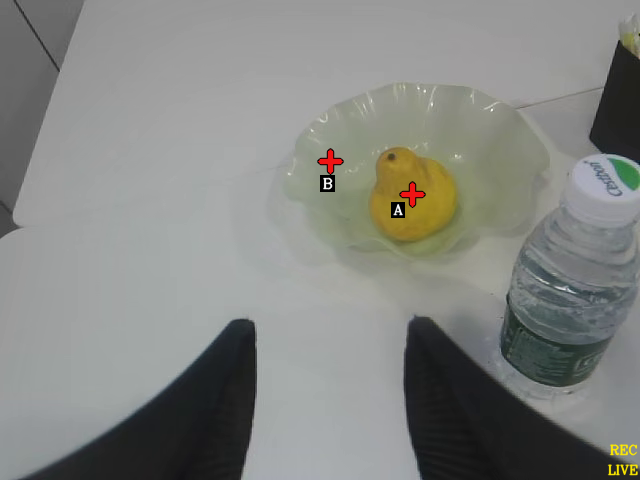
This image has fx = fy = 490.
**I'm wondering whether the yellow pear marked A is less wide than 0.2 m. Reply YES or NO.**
YES

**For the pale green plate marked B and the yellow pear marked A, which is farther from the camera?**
The pale green plate

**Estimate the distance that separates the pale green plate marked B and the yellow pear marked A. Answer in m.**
0.118 m

